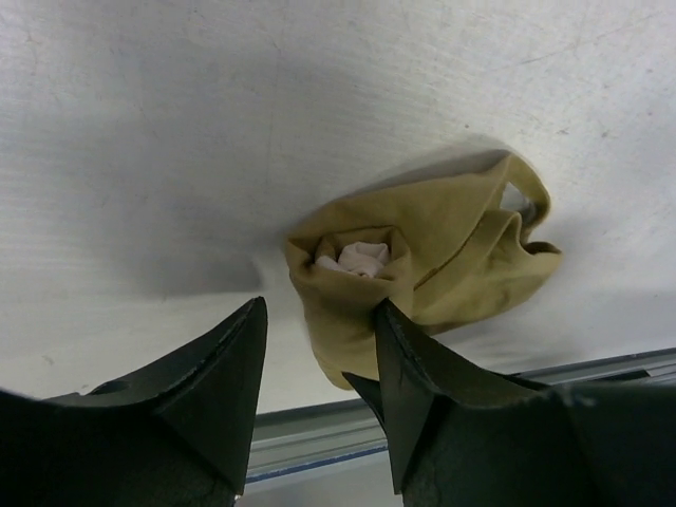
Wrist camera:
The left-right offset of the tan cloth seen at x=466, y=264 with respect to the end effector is 6 cm right.
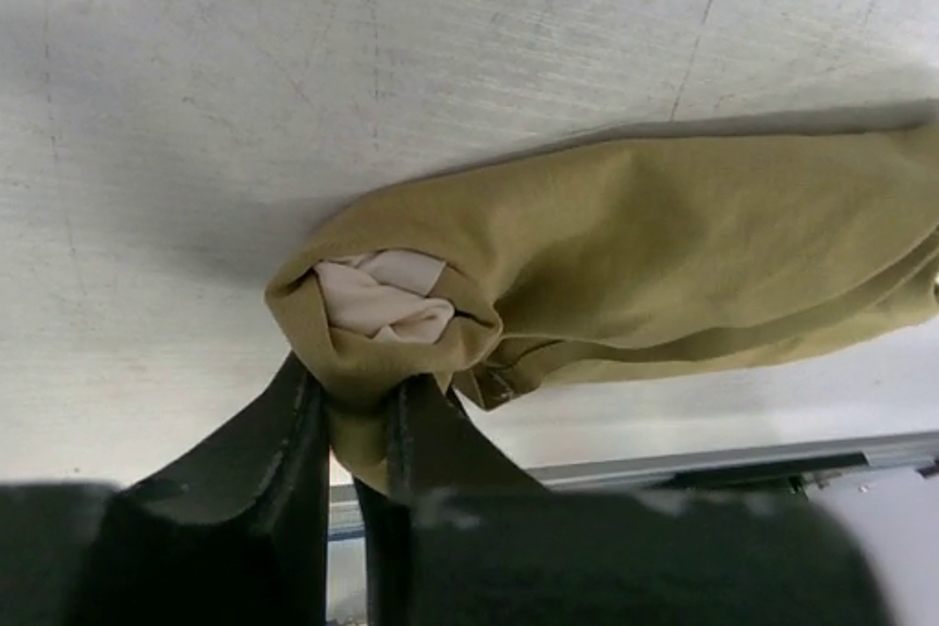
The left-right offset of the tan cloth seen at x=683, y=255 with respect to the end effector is 6 cm right.
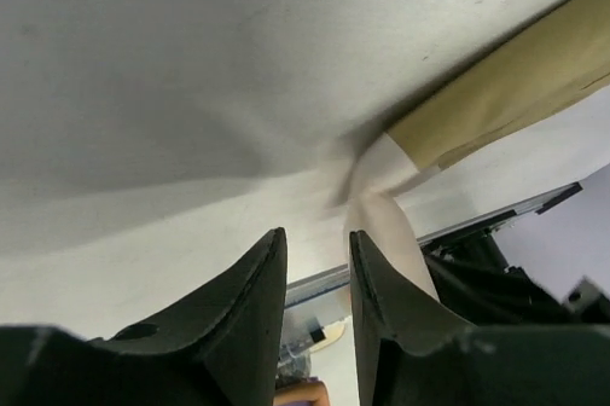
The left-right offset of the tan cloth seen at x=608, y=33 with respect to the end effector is 9 cm right.
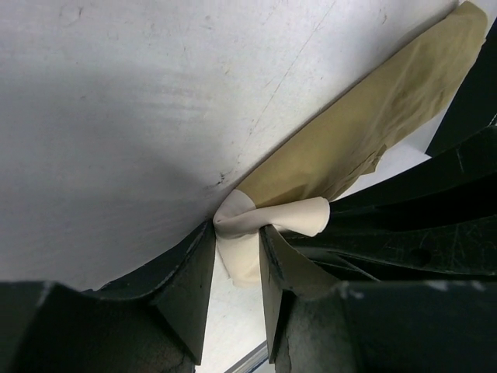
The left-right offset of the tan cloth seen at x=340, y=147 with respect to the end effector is 6 cm right.
